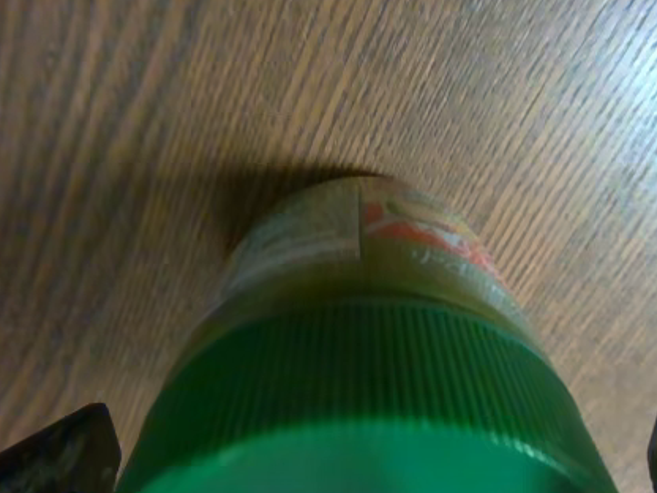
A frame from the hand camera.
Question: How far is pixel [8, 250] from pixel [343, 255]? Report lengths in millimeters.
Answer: About 99 mm apart.

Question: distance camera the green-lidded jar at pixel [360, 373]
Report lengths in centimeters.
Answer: 5.1 cm.

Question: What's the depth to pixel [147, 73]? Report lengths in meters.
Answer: I'd estimate 0.116 m.

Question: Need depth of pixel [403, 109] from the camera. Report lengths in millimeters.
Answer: Approximately 116 mm.

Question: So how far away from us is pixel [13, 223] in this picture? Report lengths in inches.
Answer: Roughly 5.2 in.

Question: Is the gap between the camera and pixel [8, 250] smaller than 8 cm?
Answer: No.

